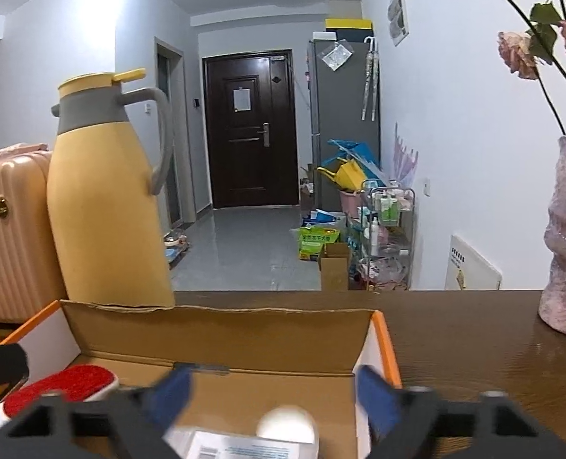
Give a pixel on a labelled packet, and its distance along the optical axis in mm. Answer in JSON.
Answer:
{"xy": [245, 452], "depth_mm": 146}

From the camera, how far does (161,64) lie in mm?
3341

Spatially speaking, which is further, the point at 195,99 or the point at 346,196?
the point at 195,99

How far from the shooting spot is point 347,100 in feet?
8.862

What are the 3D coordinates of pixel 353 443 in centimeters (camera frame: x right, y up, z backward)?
(5.4, -15.5, -21.9)

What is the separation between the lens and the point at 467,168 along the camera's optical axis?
1162 millimetres

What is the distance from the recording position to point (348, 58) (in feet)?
8.535

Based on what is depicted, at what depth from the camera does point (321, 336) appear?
0.289m

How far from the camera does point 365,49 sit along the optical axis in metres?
2.571

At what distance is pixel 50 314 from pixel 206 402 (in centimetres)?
19.1

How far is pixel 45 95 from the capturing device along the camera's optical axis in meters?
2.333

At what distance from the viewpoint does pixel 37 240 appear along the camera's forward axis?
358 millimetres

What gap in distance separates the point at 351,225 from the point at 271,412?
2261mm

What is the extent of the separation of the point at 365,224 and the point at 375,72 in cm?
137.1

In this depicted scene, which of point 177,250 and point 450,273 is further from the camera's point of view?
point 177,250

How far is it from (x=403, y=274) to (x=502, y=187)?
44.06 inches

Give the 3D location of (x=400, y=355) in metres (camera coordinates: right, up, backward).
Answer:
(0.120, -0.124, -0.325)

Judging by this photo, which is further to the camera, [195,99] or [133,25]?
[195,99]
